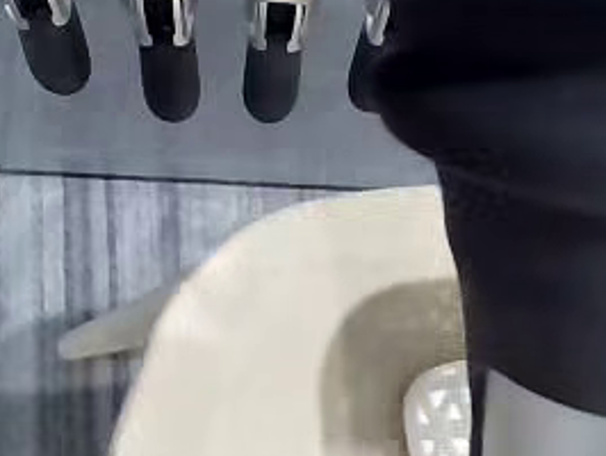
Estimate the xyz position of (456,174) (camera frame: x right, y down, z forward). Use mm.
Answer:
(14, -5, 63)

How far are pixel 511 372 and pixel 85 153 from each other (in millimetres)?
522

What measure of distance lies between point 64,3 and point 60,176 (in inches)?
18.10

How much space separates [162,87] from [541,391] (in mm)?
138

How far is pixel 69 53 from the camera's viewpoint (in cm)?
16.4

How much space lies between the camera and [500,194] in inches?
2.41

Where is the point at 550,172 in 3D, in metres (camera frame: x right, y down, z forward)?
(0.020, -0.005, 0.056)

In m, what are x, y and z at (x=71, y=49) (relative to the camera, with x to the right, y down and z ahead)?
(-0.056, -0.043, 0.164)

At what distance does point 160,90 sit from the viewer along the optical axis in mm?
182

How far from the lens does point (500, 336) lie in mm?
70

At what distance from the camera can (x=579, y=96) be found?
0.054 meters

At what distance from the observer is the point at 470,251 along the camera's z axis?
68mm

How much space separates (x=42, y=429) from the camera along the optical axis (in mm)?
540

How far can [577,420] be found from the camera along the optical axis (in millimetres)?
66

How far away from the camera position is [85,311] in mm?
567
